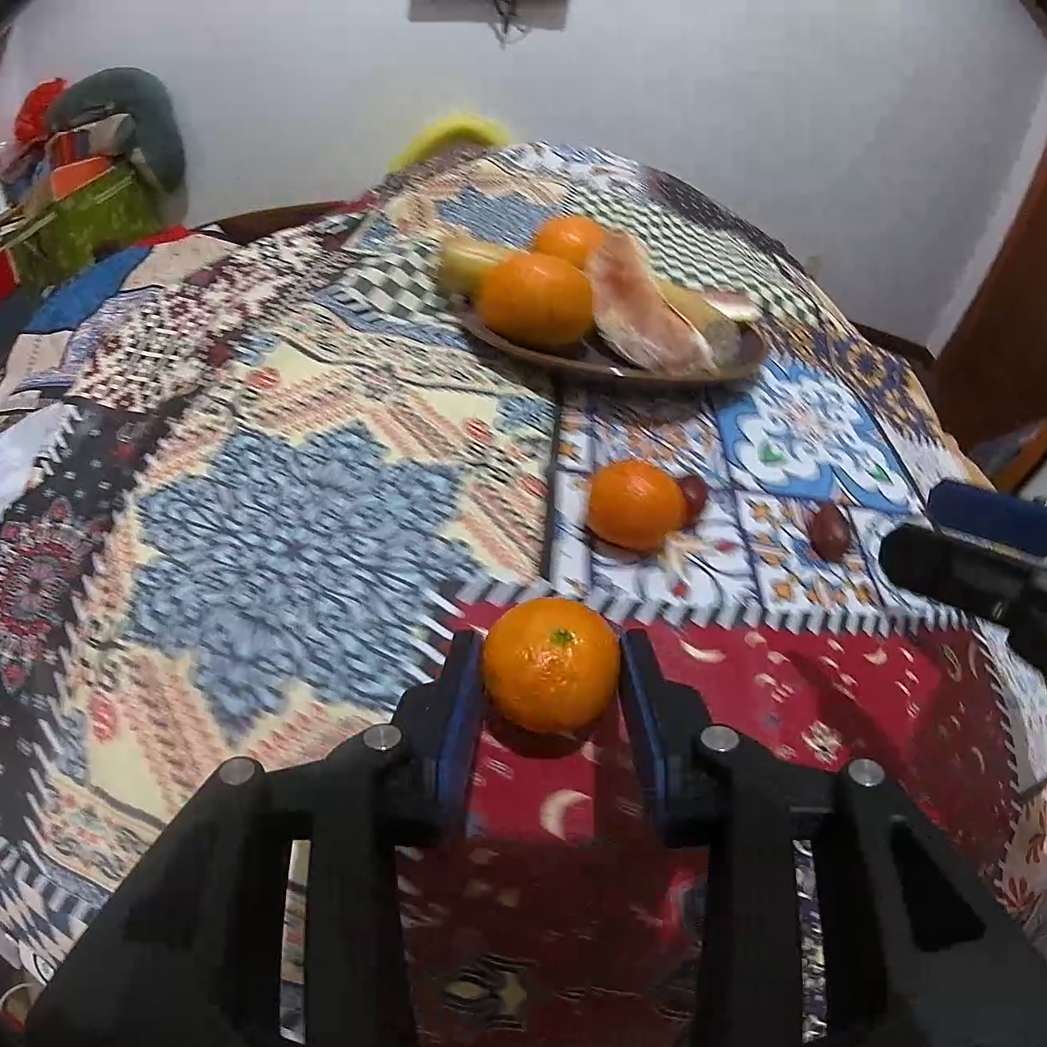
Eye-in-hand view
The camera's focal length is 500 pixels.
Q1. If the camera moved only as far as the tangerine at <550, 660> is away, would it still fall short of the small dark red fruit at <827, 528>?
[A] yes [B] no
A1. A

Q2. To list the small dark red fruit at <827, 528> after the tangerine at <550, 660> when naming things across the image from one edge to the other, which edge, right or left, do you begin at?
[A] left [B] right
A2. A

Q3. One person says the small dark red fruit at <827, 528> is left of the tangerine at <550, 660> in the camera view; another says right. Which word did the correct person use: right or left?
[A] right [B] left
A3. A

